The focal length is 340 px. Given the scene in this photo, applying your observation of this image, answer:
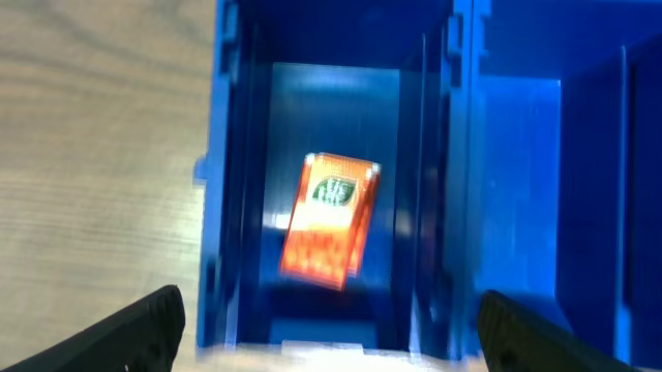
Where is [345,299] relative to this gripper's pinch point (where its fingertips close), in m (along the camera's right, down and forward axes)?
(0.013, 0.030, 0.100)

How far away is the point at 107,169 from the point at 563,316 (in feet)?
0.935

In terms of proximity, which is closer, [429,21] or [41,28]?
[429,21]

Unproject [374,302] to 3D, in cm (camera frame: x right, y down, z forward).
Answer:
(3.0, 6.7, 19.5)

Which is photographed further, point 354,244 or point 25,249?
point 25,249

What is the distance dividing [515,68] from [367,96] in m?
0.087

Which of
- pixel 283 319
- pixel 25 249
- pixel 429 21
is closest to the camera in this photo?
pixel 429 21

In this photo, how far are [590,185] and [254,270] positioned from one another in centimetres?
18.8

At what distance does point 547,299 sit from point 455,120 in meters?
0.147

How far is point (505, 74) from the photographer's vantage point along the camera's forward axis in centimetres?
20.4

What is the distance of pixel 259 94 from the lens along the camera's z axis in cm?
17.1

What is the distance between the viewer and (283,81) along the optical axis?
0.204m

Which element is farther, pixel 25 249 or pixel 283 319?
pixel 25 249

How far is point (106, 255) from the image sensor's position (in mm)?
202

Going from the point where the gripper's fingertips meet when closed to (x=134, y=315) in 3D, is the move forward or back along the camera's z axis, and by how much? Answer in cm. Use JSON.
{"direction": "back", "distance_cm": 1.7}

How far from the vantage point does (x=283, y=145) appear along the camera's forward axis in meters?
0.204

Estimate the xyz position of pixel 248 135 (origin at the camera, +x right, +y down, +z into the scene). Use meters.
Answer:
(-0.035, -0.024, 0.156)

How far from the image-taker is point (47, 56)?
0.680ft

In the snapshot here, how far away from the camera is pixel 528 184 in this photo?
205mm

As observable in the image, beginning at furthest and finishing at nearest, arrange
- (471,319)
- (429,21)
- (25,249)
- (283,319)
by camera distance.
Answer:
(25,249)
(283,319)
(429,21)
(471,319)

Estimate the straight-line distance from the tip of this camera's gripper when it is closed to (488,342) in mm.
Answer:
44

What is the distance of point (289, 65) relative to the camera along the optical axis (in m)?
0.204

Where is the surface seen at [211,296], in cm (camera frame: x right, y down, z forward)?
(-4.2, 4.0, 12.4)

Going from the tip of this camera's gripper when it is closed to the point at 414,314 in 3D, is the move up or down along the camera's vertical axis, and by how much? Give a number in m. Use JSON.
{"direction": "down", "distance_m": 0.024}

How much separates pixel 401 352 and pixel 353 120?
0.428 ft

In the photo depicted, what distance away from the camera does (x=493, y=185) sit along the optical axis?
0.205 meters

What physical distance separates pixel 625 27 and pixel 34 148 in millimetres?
320
